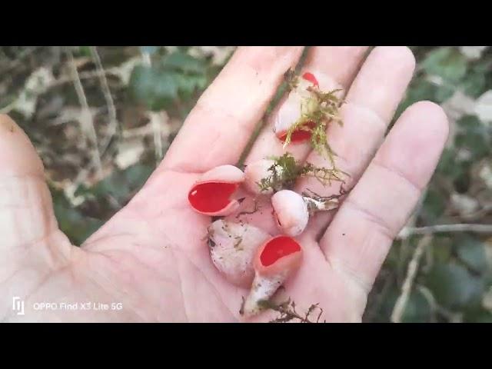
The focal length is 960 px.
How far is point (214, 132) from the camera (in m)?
0.36
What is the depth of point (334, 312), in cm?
33.9
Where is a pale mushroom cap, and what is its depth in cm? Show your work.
Position in the image: (235, 250)
Edge pixels: (231, 221), (241, 286)
Apparent size = √((241 - 231)² + (286 - 221)²) = 66 px
Actual size ≈ 2.3 cm
Distance = focal length · actual size / apparent size = 960 · 2.3 / 66 = 33.5 cm
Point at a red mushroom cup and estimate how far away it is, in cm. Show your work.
Position in the image: (272, 270)
Edge pixels: (246, 316), (290, 237)
Apparent size = √((290 - 246)² + (316 - 237)²) = 90 px
Actual size ≈ 3.1 cm
Distance = focal length · actual size / apparent size = 960 · 3.1 / 90 = 33.1 cm
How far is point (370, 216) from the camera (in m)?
0.35
